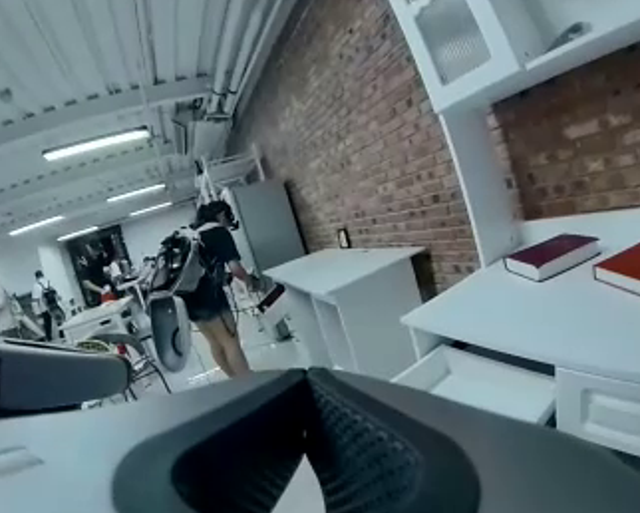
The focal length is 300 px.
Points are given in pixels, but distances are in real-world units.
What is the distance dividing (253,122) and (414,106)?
220.1cm

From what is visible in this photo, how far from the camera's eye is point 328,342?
1.599 meters

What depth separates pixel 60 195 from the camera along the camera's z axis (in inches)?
128.44

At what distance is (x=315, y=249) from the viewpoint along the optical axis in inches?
106.57

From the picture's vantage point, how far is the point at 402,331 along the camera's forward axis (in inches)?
56.85

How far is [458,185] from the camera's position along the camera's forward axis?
1.188 m

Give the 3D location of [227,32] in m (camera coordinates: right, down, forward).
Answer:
(-0.632, -1.514, 1.665)

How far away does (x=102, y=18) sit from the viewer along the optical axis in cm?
140.1

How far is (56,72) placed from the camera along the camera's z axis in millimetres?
1671

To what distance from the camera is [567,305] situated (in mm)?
517

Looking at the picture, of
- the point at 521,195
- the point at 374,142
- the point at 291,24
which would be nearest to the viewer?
the point at 521,195

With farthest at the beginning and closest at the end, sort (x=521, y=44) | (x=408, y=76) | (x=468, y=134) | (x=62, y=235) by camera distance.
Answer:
(x=62, y=235) > (x=408, y=76) > (x=468, y=134) > (x=521, y=44)

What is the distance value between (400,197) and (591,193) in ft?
2.956

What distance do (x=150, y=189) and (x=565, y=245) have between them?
169.20 inches

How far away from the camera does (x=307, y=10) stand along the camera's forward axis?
1523 millimetres

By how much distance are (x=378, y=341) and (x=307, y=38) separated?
1851mm

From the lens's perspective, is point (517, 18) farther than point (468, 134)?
No

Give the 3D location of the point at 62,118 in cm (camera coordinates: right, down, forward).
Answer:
(-249.5, -126.5, 215.6)

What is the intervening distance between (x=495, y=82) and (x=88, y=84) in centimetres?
310.4

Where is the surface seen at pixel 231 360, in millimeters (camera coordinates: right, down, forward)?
(-539, 653, 1796)

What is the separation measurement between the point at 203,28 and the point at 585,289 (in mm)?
2854

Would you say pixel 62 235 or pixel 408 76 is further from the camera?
pixel 62 235

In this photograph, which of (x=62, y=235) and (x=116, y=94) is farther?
(x=62, y=235)
